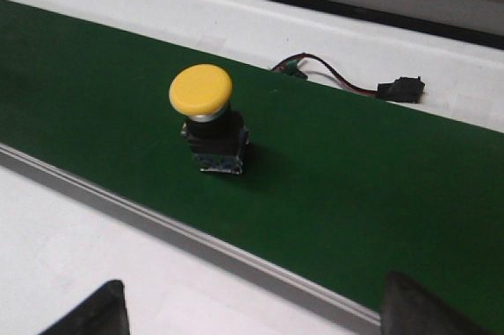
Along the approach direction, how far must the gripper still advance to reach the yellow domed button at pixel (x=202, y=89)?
Approximately 14.7cm.
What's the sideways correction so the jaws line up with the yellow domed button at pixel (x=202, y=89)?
For the yellow domed button at pixel (x=202, y=89): 3.1cm left.
